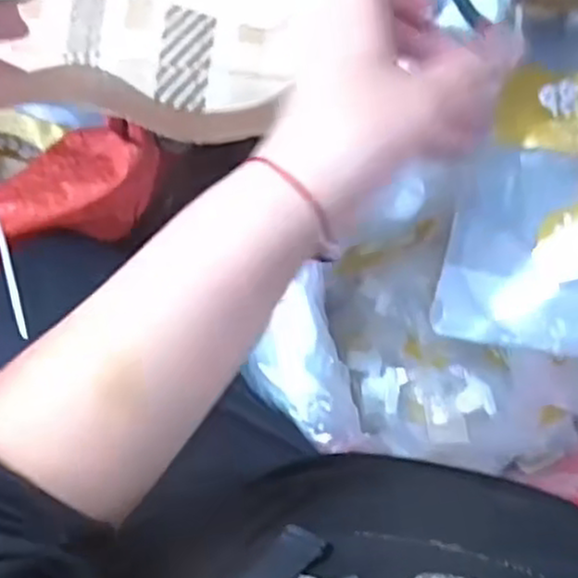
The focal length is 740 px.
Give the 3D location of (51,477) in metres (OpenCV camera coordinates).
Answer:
(-0.106, 0.084, 0.311)

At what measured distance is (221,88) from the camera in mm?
472

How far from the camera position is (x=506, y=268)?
0.382 m

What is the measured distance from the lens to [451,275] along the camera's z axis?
379mm

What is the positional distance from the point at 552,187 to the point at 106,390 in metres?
0.235

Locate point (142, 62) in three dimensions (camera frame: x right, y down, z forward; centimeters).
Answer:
(-9.1, -13.2, 47.3)

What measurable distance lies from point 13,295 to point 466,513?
34.6cm

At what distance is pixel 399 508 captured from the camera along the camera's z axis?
0.483 meters

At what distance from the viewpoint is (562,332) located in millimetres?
398

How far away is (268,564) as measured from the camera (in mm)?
354

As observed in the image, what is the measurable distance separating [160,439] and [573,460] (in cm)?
47.5

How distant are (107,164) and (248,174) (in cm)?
27.4

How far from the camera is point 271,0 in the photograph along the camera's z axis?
476mm

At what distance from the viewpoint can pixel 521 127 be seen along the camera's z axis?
393mm

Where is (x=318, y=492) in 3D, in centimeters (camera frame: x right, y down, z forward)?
(2.0, 14.0, 48.9)

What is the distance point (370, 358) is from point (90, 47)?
0.359 meters

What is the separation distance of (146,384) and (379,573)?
0.461 ft

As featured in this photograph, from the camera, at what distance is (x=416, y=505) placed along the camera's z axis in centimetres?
48.8
